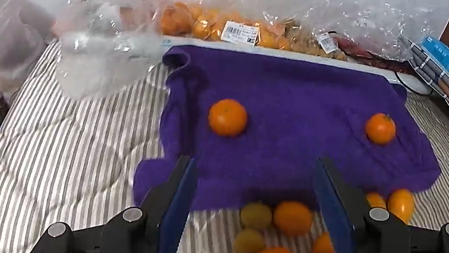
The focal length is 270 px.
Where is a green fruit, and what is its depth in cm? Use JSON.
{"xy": [248, 243], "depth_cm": 19.7}
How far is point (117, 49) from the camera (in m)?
0.287
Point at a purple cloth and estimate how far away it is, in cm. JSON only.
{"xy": [306, 110], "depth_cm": 36.1}
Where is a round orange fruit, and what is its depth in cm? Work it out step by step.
Position in the image: (226, 114)
Endpoints: (208, 117), (246, 117)
Size in the image = 246 - 208 = 38 px
Physical size ≈ 4.2 cm
Depth = focal length * physical size / size in the image = 270 * 4.2 / 38 = 29.8 cm
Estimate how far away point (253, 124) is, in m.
0.318
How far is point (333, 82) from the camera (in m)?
0.411
